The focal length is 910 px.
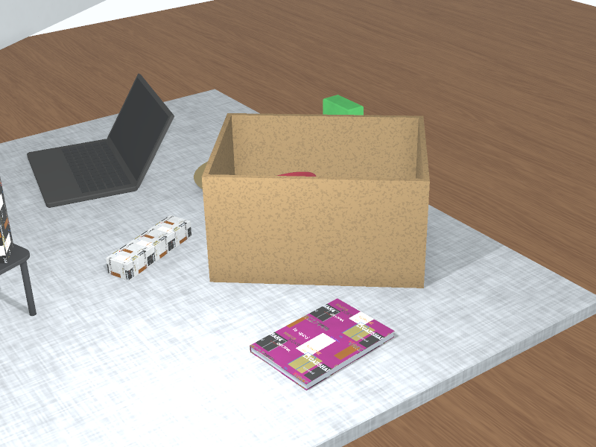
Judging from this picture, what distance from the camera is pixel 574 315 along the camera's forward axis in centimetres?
160.5

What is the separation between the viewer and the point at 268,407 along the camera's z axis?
4.577ft

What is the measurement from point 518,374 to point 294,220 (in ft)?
4.64

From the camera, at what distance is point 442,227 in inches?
74.06

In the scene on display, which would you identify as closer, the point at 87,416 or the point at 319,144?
the point at 87,416

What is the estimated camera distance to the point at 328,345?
151.1 cm

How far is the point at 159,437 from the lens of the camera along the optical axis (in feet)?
4.40

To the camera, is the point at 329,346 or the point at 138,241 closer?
the point at 329,346

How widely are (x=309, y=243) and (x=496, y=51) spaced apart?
13.621 ft

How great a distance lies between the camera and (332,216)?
1624 mm

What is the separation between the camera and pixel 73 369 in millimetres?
1489

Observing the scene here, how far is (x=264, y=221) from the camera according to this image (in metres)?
1.64

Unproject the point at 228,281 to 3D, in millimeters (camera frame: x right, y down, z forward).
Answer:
(-131, 108, 1710)

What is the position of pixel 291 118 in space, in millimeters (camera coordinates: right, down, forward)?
(-13, -215, 1852)

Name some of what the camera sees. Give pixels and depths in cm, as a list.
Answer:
- book [321, 343]: 151.6 cm
- box [148, 247]: 175.7 cm

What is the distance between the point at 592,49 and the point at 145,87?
401.1 cm

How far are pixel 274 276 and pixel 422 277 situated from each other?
273mm
